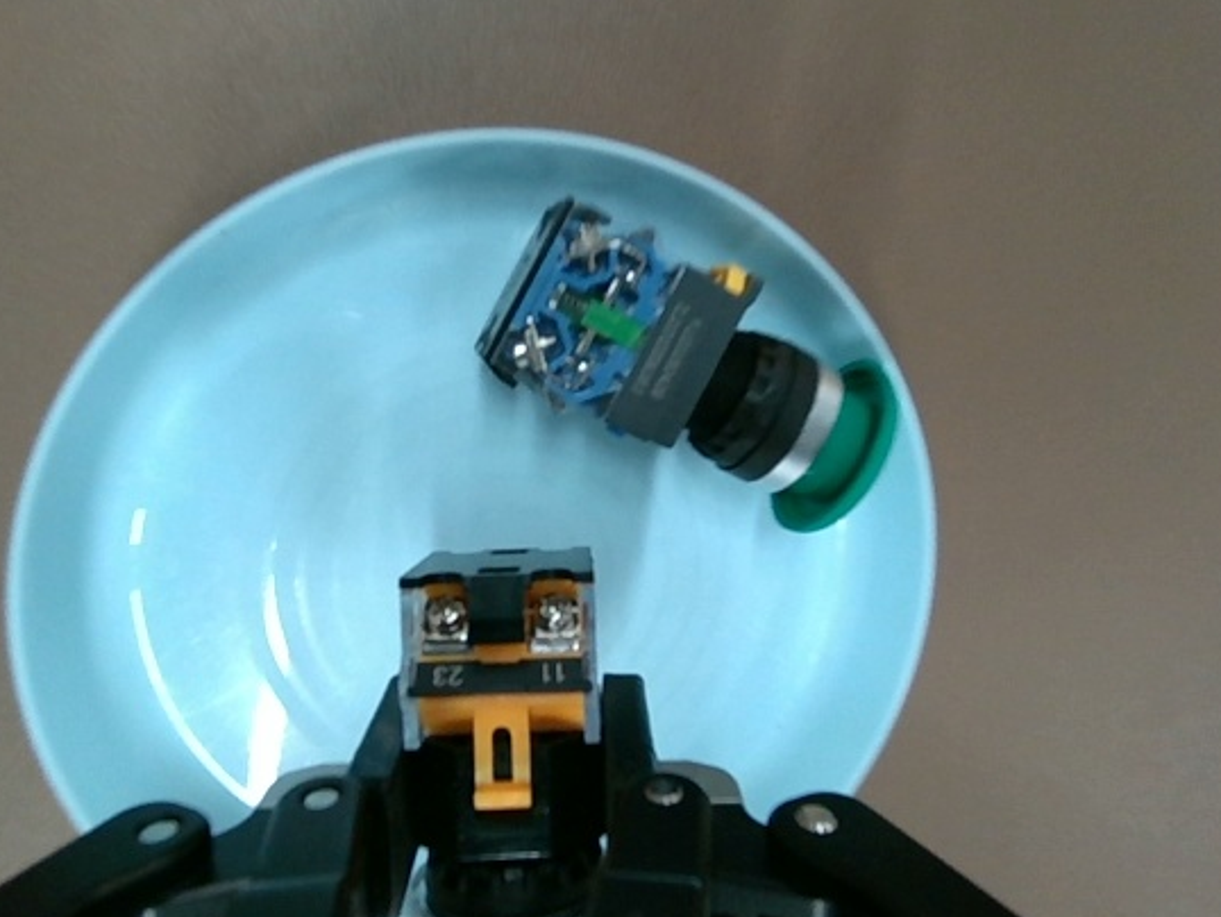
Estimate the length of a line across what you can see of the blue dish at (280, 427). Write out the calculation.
True size ≈ 17.3 cm
Edges: (25, 483), (929, 467)
Apparent size = √((929 - 25)² + (483 - 467)²) = 904 px
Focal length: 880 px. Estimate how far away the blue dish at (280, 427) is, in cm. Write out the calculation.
Depth = focal length · true size / apparent size = 880 · 17.3 / 904 = 16.8 cm
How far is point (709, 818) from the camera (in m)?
0.11
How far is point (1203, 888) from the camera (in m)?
0.25
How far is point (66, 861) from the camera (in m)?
0.10
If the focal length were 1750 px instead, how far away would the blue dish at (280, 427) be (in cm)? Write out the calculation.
Depth = focal length · true size / apparent size = 1750 · 17.3 / 904 = 33.5 cm
